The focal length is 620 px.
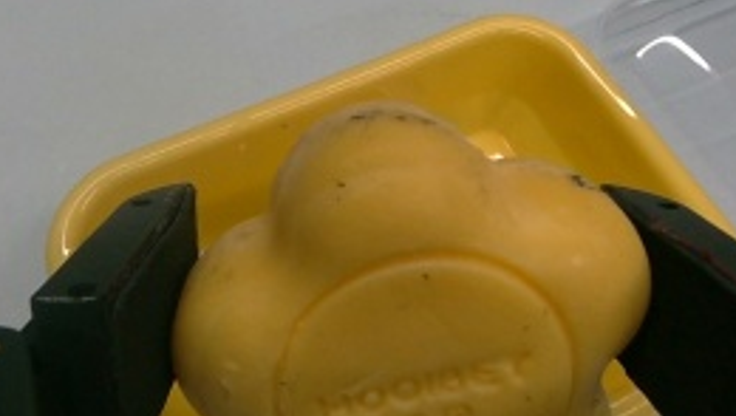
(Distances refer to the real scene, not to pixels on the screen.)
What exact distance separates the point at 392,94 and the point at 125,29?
0.095 m

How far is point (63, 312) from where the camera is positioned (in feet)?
0.209

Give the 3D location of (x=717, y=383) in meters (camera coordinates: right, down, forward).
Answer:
(0.040, 0.020, 0.072)

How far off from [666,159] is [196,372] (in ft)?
0.361

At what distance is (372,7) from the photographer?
0.196 m

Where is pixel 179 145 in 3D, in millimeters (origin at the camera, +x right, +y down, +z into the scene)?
(-40, -13, 129)

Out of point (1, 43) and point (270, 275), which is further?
point (1, 43)

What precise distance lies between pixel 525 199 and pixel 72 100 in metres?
0.150

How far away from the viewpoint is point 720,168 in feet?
0.583

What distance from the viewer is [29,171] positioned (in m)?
0.164

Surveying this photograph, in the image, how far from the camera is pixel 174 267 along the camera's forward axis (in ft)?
0.267

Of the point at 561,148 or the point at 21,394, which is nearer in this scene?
the point at 21,394

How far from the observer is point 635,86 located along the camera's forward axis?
188mm

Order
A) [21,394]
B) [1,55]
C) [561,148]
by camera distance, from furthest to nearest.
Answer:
[1,55] → [561,148] → [21,394]

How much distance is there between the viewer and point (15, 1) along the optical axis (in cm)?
18.8

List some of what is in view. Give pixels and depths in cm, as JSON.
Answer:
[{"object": "flower-shaped soap", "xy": [411, 338], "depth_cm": 6.7}, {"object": "yellow dish", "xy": [505, 91], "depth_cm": 16.0}]

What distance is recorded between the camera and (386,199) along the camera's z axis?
6.5 cm

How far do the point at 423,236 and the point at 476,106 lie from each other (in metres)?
0.104
